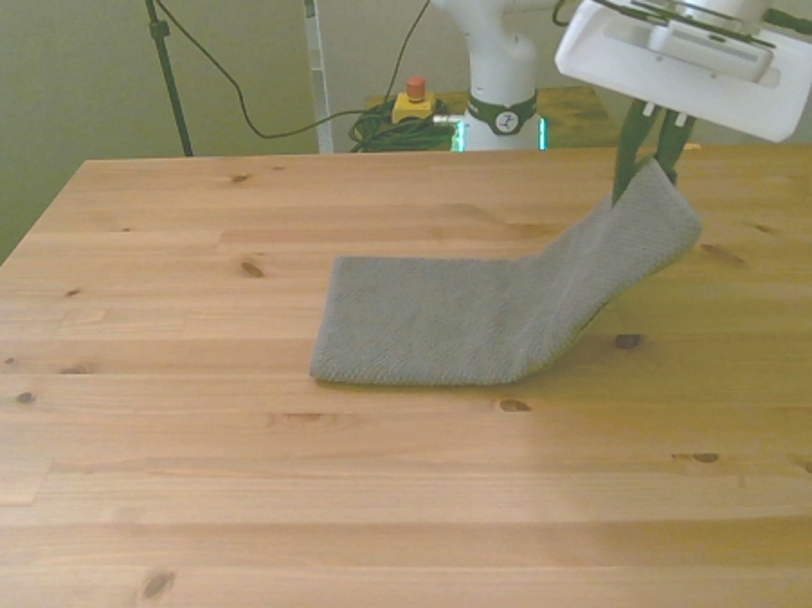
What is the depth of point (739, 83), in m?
0.557
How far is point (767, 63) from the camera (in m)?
0.551
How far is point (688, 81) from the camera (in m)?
0.564
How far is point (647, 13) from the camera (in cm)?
55.2
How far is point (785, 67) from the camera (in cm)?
54.7
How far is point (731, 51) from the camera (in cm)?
55.4
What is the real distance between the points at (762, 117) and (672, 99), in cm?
7.0
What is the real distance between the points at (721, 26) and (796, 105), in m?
0.089
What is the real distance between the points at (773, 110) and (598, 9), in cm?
15.9
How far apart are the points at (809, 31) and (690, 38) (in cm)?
8.9
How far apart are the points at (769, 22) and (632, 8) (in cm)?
10.8
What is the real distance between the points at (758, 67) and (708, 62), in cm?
3.8
